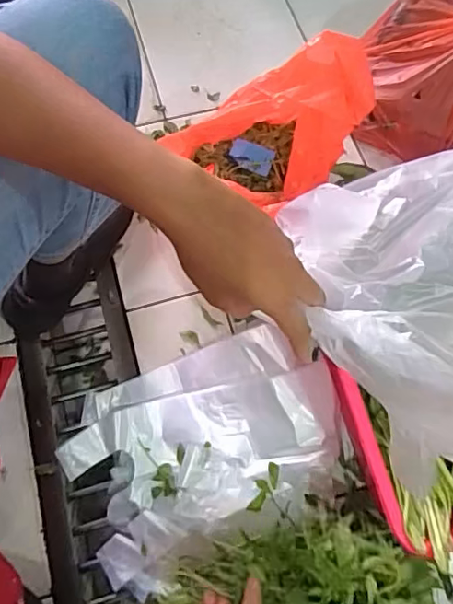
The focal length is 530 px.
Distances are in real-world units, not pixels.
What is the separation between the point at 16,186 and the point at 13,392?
0.43m

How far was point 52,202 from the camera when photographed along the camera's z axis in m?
0.41

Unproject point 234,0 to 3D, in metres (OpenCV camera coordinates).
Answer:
(0.017, -0.587, 0.938)

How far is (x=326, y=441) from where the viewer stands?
2.360 ft

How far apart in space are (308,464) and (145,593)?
244 mm

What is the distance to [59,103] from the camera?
302mm

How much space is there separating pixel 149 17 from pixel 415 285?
0.78 meters

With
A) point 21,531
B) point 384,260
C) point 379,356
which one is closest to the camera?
point 379,356

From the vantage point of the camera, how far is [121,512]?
28.76 inches

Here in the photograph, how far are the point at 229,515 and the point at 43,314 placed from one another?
34.1 centimetres

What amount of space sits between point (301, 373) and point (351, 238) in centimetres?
32.9

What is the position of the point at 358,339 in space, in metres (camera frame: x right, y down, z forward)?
(0.085, 0.019, 0.374)

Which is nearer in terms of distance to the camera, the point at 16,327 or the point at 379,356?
the point at 379,356

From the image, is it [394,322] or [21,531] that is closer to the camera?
[394,322]

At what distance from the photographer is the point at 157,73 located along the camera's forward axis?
2.944 ft

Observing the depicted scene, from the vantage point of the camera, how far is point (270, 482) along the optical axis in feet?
2.36

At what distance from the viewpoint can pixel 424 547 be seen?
62.9 centimetres

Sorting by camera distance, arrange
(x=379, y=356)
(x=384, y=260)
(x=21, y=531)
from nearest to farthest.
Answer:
(x=379, y=356), (x=384, y=260), (x=21, y=531)

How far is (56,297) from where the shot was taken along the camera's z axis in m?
0.70

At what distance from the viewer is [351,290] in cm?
40.3

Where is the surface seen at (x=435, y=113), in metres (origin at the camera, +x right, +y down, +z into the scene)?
(0.316, -0.290, 0.791)

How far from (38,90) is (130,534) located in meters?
0.58
